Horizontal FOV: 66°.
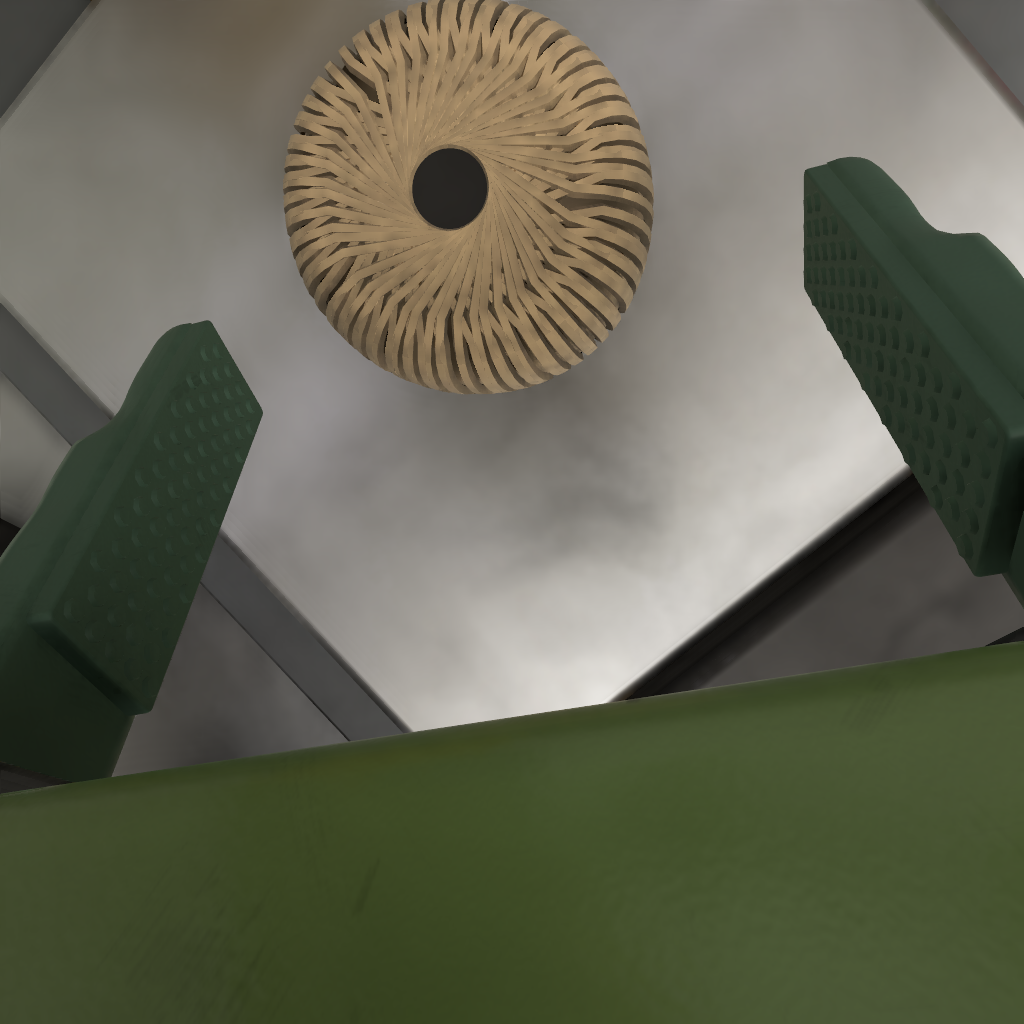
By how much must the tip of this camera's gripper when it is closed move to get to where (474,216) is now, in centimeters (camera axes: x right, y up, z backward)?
(-0.5, 1.7, -0.2)

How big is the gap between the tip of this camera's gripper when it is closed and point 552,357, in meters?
0.017

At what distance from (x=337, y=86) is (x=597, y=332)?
0.068 meters

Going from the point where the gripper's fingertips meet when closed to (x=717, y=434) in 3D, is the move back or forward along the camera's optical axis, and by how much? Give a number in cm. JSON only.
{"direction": "forward", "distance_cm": 7.2}

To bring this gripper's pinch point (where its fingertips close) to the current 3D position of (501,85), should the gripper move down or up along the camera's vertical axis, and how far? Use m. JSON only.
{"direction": "up", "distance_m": 0.038}

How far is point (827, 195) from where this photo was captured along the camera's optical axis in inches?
4.61

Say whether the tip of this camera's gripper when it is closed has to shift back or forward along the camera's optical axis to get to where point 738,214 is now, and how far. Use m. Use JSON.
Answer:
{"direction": "forward", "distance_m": 0.061}

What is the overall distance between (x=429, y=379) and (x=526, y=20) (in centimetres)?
6.6

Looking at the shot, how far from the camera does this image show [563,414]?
21.8 cm

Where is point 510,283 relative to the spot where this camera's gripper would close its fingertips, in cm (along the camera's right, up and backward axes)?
(0.1, 0.4, -0.2)

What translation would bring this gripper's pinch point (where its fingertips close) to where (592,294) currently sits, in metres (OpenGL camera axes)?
(0.016, 0.003, -0.004)

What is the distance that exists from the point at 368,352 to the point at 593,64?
0.067 meters

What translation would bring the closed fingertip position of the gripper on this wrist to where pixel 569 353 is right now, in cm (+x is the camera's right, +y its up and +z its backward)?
(1.3, -0.6, -1.6)

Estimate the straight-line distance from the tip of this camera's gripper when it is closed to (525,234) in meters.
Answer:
0.013

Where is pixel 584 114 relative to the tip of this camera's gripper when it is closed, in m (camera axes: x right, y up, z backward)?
(0.014, 0.032, 0.004)

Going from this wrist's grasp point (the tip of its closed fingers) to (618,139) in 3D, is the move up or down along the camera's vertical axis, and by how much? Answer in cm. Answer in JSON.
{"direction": "up", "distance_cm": 2.9}

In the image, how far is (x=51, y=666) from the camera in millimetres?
95

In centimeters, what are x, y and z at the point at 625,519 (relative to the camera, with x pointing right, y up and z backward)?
(3.2, -0.2, -22.1)

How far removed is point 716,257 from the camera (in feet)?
0.673

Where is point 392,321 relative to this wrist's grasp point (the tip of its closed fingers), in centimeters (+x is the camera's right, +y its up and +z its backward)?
(-2.1, -0.1, -0.7)
